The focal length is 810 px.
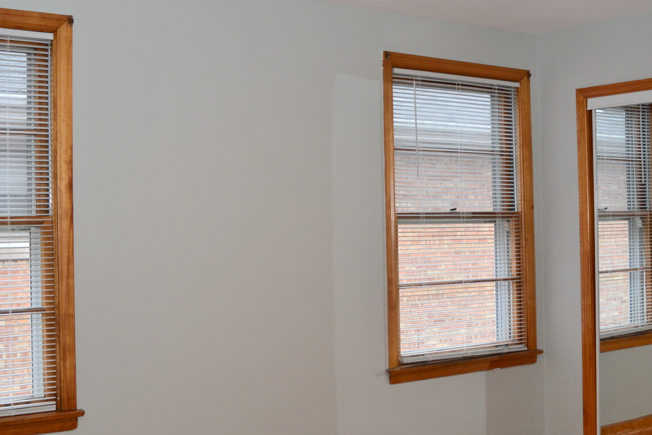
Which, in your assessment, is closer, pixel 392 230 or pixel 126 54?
pixel 126 54

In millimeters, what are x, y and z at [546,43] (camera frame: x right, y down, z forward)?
(1414, -1116, 5171)

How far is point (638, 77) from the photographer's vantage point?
4.69 metres

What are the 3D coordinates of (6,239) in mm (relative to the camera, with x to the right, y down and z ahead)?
(-1395, 94, 3554)

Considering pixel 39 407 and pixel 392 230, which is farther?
pixel 392 230

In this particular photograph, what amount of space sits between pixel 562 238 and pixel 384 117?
1.45 metres

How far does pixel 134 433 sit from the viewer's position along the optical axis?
3736 millimetres

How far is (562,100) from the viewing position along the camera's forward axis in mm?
5079

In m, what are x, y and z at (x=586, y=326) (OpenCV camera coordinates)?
(1.59, 0.66, 4.94)

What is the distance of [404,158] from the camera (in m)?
4.65

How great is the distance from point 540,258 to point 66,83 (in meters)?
3.10

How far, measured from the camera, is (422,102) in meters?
4.74

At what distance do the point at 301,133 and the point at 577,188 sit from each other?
184 centimetres

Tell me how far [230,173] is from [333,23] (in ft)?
3.44

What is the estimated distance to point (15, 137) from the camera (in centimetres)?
357

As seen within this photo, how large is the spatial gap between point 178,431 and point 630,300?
2.67 meters

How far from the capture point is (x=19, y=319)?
3.56 m

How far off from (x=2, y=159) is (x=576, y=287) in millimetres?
3361

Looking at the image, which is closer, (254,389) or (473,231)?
(254,389)

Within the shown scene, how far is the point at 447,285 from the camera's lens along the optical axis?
4779 mm

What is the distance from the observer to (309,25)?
14.1 feet
